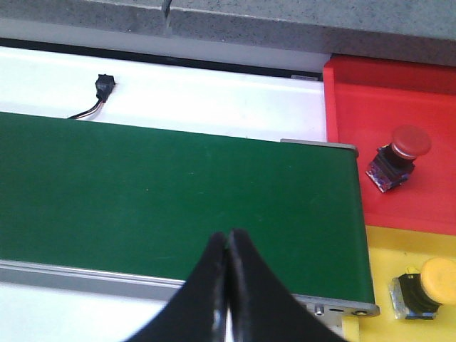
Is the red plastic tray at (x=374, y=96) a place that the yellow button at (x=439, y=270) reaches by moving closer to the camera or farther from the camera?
Farther

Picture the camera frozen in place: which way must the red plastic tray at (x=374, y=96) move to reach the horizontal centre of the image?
Left

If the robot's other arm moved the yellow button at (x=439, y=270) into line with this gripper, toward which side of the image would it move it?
Left

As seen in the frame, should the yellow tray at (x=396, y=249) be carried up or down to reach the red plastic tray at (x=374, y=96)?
Up

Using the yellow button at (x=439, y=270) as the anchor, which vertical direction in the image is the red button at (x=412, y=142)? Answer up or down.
Up

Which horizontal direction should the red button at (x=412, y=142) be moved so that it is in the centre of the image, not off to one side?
Left

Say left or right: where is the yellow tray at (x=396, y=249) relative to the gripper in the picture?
Right

